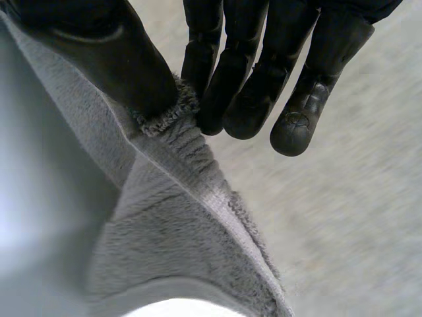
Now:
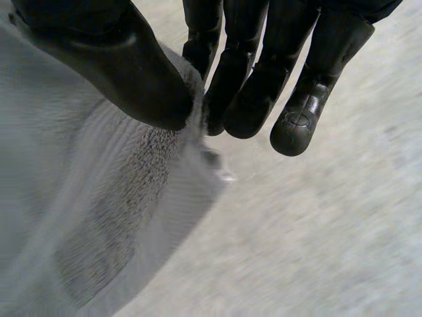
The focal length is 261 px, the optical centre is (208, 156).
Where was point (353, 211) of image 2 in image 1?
out of view
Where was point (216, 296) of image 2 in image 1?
[403, 281]
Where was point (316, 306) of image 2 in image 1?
out of view
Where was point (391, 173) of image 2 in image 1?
out of view
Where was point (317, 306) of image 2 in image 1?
out of view
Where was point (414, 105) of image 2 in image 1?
out of view
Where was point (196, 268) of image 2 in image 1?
[377, 247]
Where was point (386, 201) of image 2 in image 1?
out of view
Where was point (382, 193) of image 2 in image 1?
out of view
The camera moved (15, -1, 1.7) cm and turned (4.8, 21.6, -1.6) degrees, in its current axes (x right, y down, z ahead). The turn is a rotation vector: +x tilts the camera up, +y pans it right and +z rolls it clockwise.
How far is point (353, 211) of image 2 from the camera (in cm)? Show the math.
In image 1: out of view, so can't triangulate
Estimated depth ≈ 59.8 cm
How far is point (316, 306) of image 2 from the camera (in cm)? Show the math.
In image 1: out of view, so can't triangulate
Estimated depth ≈ 57.6 cm
